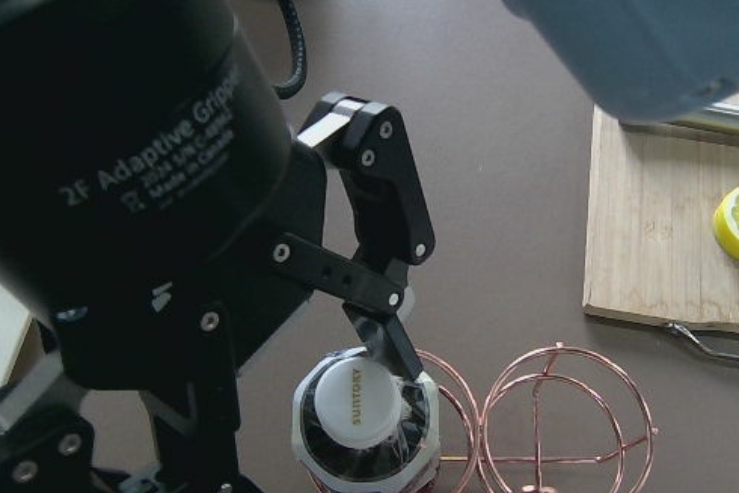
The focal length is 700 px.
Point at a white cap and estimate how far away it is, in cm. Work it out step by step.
Location: (358, 394)
Endpoints: (357, 358), (357, 448)
Apparent size = 448 - 358 = 90 px
True size ≈ 3.9 cm
Depth = focal length × true size / apparent size = 700 × 3.9 / 90 = 30.3 cm
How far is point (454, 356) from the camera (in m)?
0.489
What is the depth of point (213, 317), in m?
0.182
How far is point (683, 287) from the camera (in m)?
0.516
